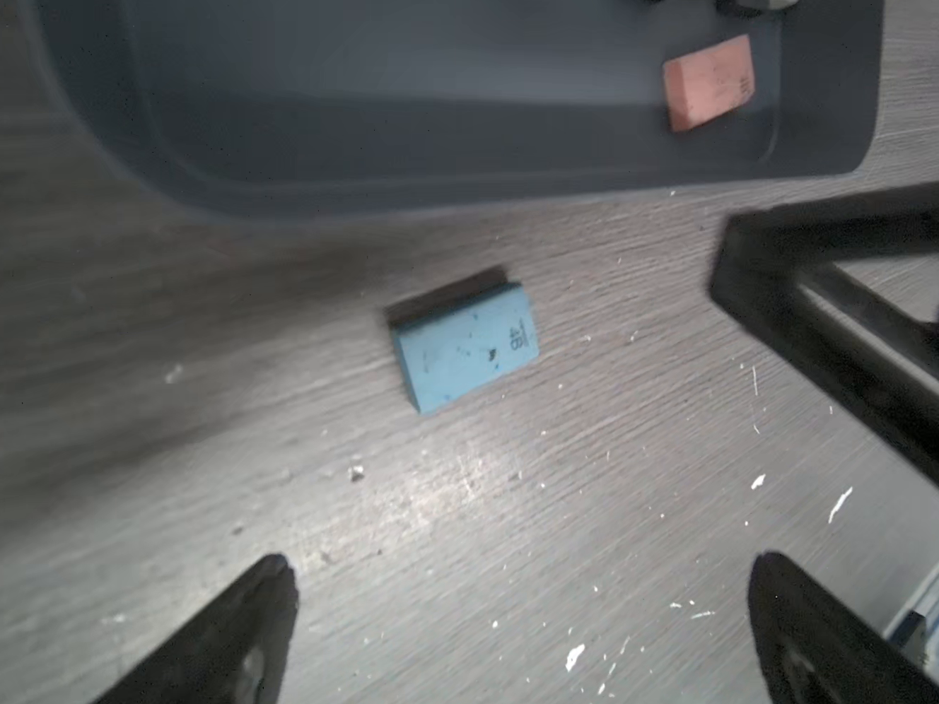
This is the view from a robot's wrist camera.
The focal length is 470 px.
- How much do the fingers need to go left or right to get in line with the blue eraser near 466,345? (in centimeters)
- left: 1.4 cm
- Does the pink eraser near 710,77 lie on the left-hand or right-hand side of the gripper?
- right
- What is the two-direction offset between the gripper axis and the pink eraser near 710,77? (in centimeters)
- right: 7.7 cm, then up: 8.2 cm
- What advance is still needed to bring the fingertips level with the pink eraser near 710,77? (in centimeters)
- 14.3 cm
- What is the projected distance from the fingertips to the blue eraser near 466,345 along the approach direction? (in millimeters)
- 63 mm
